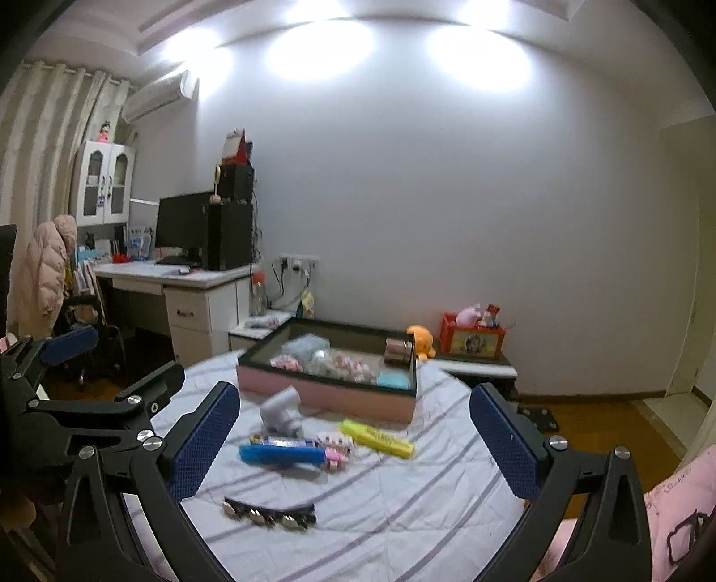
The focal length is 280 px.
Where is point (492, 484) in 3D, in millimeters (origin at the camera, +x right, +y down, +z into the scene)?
(164, 208, 244)

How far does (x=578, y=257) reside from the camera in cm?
126.4

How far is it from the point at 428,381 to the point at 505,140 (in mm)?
1490

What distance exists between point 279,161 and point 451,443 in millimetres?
1627

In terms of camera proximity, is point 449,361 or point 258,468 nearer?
point 258,468

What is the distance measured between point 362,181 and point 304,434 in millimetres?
1366

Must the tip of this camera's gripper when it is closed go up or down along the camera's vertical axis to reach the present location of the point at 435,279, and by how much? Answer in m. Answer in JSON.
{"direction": "up", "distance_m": 0.190}

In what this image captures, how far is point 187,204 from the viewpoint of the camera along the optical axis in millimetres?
1425

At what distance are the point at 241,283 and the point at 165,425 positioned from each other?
120.8 cm

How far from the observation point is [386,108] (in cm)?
126.0

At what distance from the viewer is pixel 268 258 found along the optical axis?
5.232 ft

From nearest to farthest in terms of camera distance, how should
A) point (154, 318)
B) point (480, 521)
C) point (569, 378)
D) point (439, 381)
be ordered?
point (480, 521) → point (439, 381) → point (569, 378) → point (154, 318)

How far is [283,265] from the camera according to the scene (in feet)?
5.161

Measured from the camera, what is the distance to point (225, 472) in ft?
0.803

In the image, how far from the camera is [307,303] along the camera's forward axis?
1.466m

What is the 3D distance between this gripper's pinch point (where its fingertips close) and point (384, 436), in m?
0.238

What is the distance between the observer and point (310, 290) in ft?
5.237

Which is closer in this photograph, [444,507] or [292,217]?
[444,507]

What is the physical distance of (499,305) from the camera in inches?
56.33

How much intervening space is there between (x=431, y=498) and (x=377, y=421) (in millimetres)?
151

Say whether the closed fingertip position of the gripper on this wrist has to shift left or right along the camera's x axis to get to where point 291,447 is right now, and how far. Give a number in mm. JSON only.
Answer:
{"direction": "left", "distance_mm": 69}

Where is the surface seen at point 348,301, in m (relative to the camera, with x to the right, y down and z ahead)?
(-0.022, -0.030, 1.575)

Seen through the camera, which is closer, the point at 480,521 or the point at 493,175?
the point at 480,521

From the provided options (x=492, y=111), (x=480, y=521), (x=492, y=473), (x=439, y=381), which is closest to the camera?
(x=480, y=521)

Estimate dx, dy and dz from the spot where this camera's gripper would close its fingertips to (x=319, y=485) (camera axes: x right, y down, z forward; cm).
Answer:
(-3.7, 15.6, 12.3)

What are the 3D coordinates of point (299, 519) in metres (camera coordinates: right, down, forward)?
(-0.050, 0.200, 0.201)

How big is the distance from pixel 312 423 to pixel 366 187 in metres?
1.329
